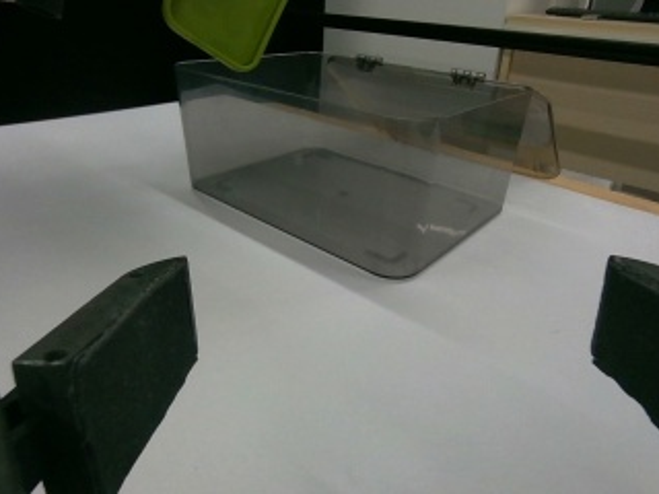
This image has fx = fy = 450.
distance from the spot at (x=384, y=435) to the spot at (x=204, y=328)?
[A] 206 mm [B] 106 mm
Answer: B
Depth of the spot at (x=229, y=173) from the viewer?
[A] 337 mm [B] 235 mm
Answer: A
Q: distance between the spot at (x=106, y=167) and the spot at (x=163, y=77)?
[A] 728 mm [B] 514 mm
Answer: A
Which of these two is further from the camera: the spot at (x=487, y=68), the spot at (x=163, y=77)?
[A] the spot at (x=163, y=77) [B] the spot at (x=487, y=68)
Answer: B
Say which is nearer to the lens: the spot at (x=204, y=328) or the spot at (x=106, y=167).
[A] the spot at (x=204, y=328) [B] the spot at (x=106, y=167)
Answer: A
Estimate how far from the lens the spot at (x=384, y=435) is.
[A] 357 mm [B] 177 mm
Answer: B
